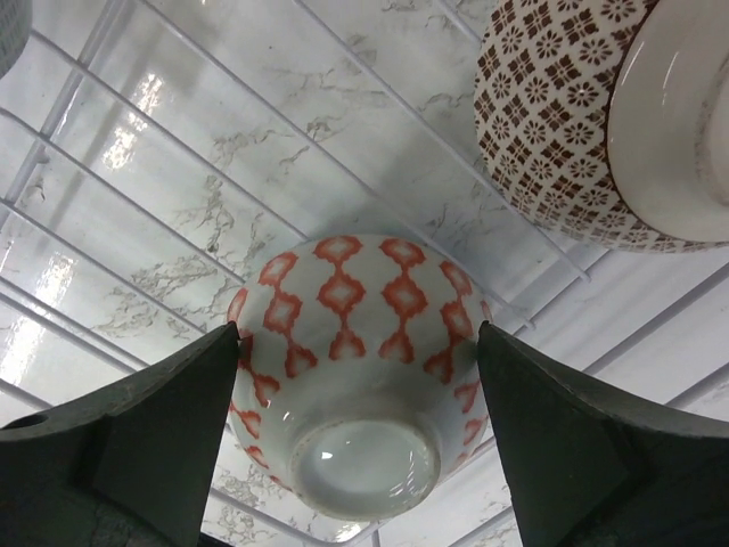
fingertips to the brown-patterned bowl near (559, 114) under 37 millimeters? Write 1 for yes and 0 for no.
0
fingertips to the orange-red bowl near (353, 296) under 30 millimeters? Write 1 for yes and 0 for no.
1
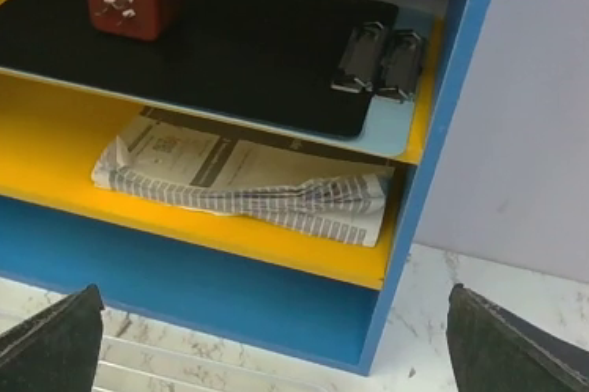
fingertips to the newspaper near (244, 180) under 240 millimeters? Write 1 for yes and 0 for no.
0
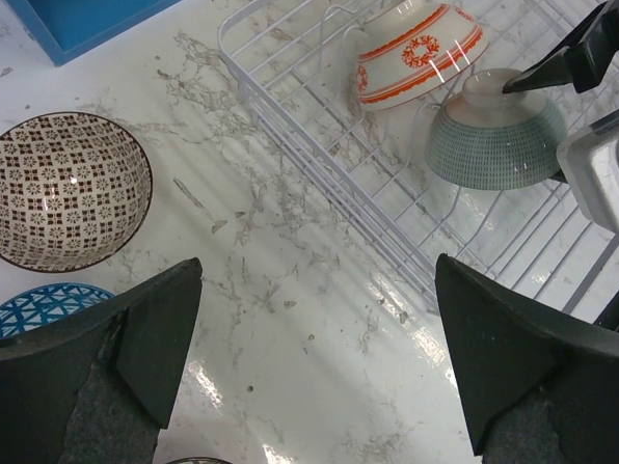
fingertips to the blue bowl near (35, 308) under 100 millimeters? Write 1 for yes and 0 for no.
0
